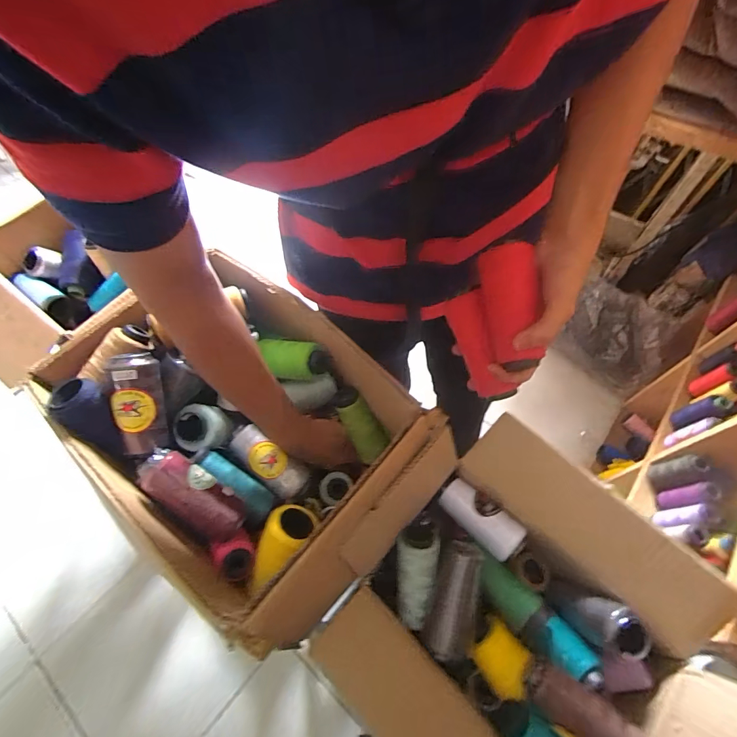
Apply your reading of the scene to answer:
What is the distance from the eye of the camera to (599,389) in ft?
4.130

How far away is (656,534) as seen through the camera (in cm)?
41.0

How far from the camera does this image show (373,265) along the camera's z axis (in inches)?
16.43

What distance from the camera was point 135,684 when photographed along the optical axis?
86.1 cm

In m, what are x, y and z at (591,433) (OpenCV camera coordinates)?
(0.685, 0.199, 1.208)

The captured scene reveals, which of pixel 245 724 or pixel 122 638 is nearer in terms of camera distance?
pixel 245 724

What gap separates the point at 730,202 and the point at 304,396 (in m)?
1.511

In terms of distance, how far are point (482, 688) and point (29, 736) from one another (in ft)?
3.304

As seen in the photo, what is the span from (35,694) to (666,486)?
139.1cm

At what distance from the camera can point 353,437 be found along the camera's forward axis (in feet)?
1.783

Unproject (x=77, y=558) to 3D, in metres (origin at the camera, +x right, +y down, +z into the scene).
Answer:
(-0.681, 0.446, 0.919)

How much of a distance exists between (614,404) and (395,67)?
1.299 meters

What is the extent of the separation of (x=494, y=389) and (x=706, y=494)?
0.575 m

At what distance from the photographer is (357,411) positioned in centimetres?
53.1

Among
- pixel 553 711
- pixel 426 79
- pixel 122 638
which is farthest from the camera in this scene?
pixel 122 638

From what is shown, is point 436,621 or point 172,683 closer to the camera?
point 436,621

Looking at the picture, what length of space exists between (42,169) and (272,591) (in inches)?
13.42

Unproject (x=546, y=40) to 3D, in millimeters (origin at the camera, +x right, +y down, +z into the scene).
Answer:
(96, -177, 212)

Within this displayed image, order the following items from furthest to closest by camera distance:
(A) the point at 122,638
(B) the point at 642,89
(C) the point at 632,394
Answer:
(C) the point at 632,394
(A) the point at 122,638
(B) the point at 642,89

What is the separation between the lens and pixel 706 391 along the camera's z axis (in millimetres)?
849

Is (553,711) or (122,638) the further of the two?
(122,638)

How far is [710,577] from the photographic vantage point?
0.389 m

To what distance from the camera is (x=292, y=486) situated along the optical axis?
500 mm
